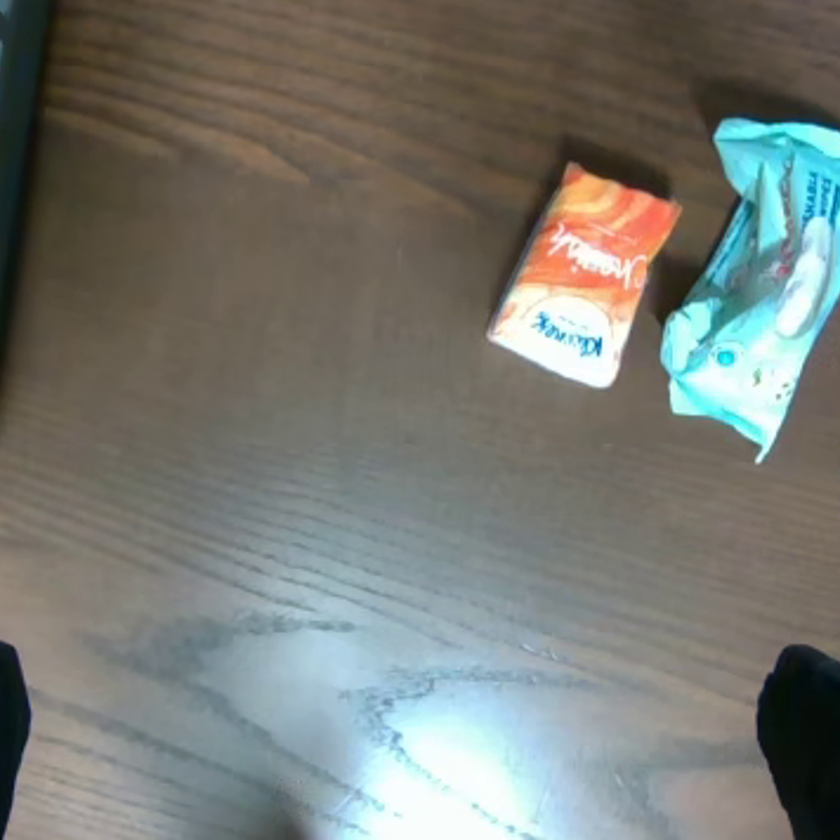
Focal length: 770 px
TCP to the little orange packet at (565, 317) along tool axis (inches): 8.0
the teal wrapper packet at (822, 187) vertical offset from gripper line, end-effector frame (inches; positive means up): +1.0
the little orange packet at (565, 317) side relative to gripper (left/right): right
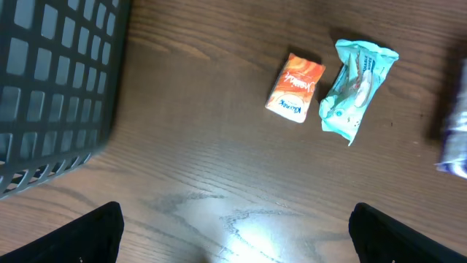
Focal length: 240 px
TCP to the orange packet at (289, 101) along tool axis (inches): 8.0
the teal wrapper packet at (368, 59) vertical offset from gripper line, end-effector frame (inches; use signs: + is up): +1.1
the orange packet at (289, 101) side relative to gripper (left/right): right
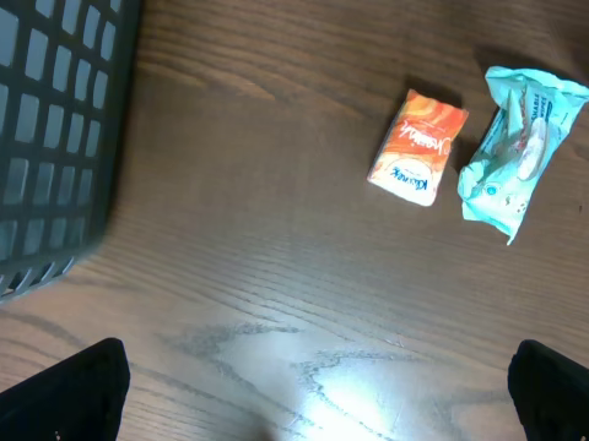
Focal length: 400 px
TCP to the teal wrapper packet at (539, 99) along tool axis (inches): 8.3
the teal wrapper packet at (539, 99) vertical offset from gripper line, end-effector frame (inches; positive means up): +1.1
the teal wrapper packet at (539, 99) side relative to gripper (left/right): right
